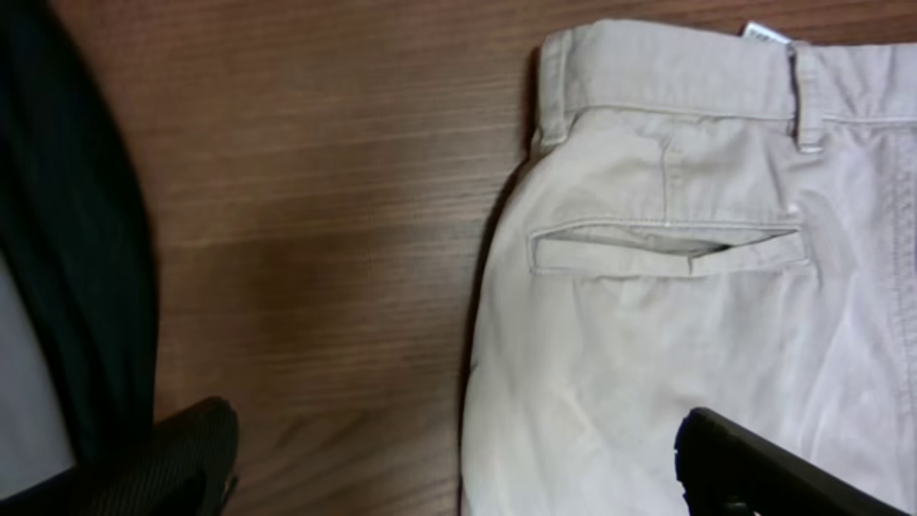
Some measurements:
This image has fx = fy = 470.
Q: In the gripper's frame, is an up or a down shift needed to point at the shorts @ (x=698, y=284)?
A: Down
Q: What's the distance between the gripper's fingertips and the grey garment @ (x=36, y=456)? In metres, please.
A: 0.197 metres
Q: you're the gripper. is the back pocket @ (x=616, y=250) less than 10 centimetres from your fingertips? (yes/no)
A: No
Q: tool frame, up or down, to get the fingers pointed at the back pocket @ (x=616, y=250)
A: Down
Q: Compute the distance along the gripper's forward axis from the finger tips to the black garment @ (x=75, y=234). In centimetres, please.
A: 10.6 centimetres
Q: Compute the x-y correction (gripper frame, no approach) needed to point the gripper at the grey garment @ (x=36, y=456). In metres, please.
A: Left 0.170 metres / down 0.080 metres
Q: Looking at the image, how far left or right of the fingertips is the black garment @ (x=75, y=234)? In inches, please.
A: Left 6.3 inches
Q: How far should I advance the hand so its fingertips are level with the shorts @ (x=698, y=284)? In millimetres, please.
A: 145 millimetres
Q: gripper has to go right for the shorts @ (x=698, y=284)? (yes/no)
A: Yes
